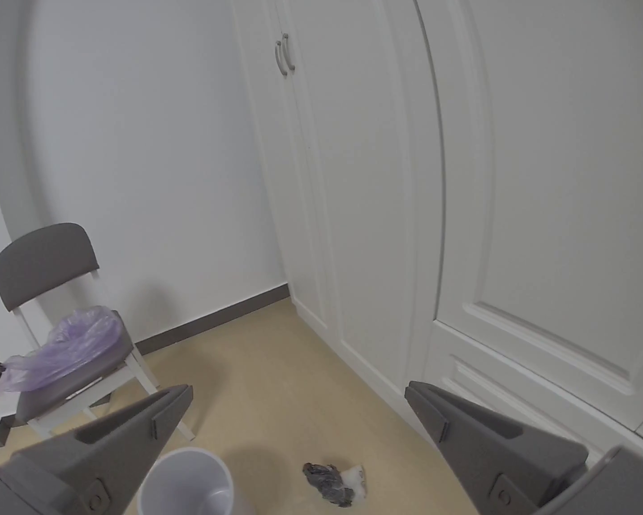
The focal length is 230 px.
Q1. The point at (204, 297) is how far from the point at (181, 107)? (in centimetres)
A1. Around 94.5 centimetres.

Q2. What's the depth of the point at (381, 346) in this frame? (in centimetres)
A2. Around 59.5 centimetres.

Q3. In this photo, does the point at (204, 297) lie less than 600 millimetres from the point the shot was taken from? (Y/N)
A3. N.

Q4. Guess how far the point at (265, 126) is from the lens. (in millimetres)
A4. Around 768 millimetres.

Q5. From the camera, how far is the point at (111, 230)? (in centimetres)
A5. Around 80.1 centimetres.

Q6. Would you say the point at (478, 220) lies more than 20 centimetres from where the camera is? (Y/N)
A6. Y.

